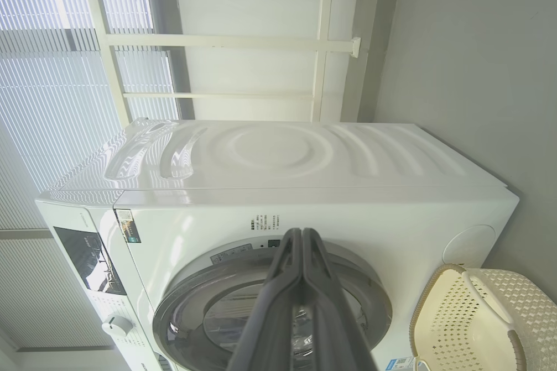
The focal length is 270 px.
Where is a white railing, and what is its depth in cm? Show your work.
Location: (320, 45)
Endpoints: (102, 60), (326, 60)
Span in pixels = 326 - 102 = 224 px
Actual span ≈ 94.7 cm
Depth = focal length · actual span / span in pixels = 270 · 94.7 / 224 = 114.1 cm
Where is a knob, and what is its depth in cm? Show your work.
Location: (116, 325)
Endpoints: (104, 320), (128, 332)
Span in pixels = √((128 - 104)² + (332 - 320)²) = 27 px
Actual span ≈ 5.7 cm
Depth = focal length · actual span / span in pixels = 270 · 5.7 / 27 = 57.0 cm
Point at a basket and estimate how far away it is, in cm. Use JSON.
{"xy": [495, 338], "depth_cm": 57.6}
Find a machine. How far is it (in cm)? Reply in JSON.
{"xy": [170, 213], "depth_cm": 42.5}
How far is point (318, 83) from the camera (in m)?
1.273
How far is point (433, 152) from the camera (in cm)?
65.1
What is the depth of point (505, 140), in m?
0.539
